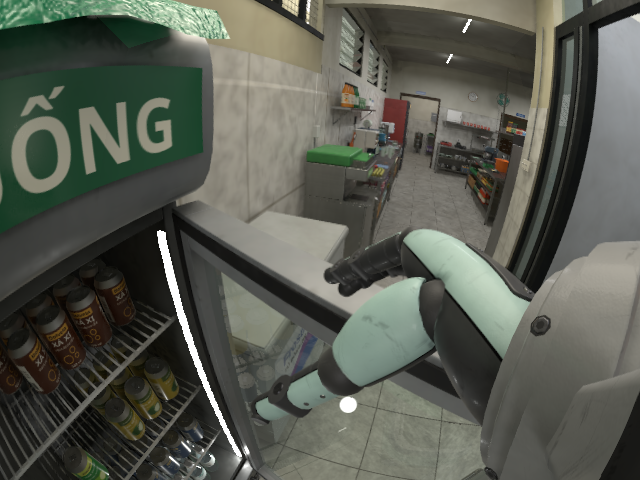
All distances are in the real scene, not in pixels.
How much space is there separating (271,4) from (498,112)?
8065 mm

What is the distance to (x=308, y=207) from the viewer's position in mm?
2553

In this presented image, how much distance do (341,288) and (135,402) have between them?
24.44 inches

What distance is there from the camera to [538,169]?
1713 millimetres

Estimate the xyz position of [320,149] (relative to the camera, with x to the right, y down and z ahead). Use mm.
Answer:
(4, -799, 2420)

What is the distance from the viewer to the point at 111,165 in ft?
0.720

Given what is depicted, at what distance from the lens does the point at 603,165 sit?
1.601 meters

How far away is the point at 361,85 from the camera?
12.914 ft

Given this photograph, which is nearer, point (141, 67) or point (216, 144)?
point (141, 67)

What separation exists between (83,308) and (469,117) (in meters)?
9.057

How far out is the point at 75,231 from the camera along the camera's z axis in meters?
0.206

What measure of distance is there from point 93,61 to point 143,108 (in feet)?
0.262

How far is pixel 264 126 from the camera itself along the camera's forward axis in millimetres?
1678

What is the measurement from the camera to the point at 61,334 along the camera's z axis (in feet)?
1.043

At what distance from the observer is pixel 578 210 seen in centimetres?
186.7

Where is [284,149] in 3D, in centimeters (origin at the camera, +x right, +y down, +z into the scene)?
(-26.4, -67.2, 202.4)

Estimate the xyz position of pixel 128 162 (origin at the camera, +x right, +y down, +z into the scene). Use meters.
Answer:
(-0.198, -0.080, 0.239)

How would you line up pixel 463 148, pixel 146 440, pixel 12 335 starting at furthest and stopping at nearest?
1. pixel 463 148
2. pixel 146 440
3. pixel 12 335

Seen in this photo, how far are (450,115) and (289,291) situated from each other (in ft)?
27.296

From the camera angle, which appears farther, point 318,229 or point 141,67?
point 318,229

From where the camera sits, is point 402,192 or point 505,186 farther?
point 402,192

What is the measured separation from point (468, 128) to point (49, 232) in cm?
905.8

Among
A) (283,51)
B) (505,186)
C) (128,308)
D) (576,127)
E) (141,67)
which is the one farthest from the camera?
(505,186)
